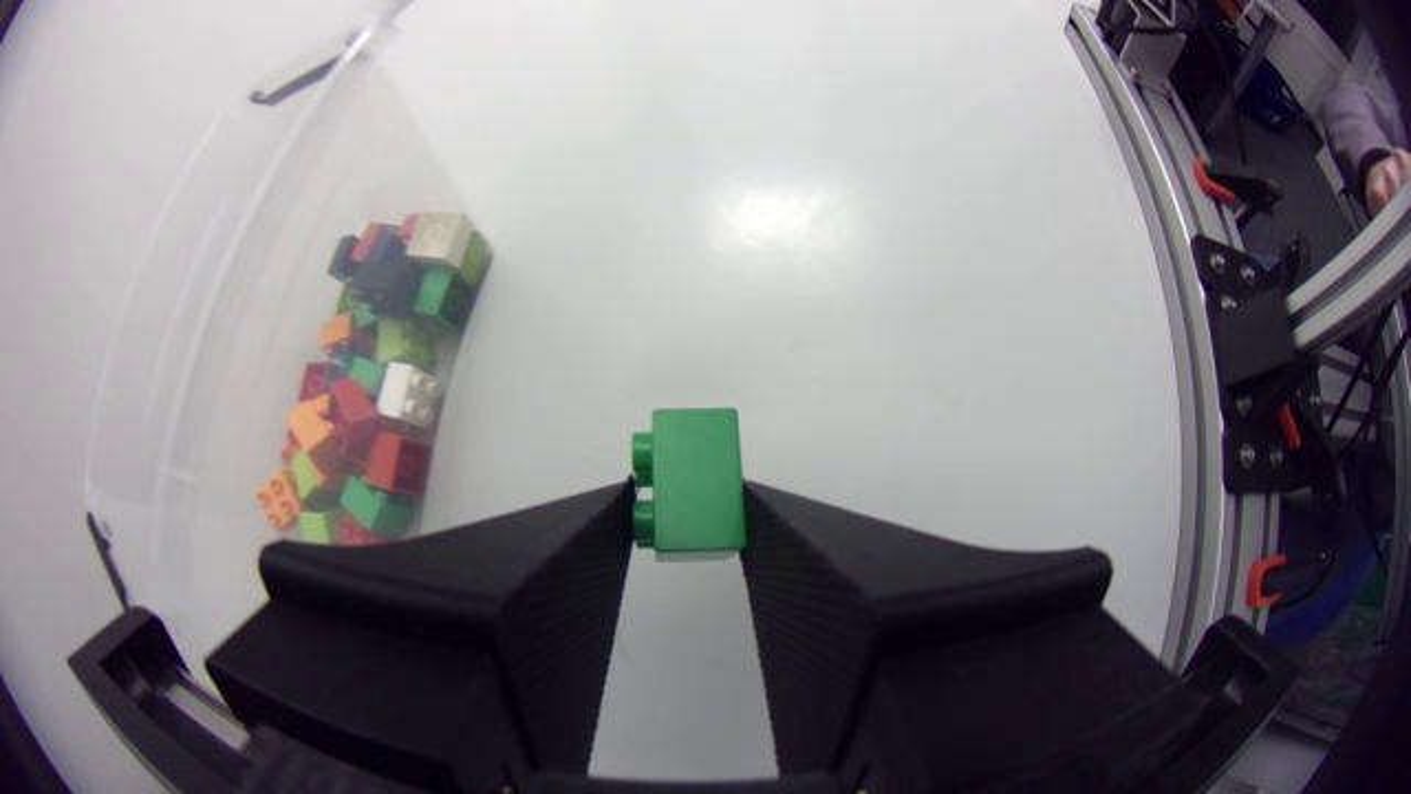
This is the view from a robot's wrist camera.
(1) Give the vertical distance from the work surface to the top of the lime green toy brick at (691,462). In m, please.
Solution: 0.14
